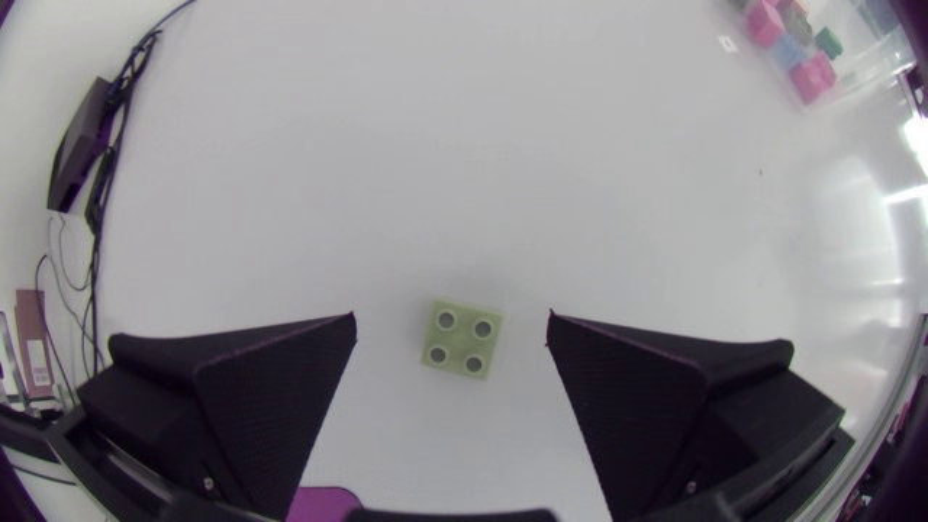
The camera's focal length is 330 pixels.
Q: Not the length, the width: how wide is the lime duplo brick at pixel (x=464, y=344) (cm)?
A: Around 3 centimeters across.
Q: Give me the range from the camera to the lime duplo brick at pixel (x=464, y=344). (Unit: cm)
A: Looks like 14 centimeters.
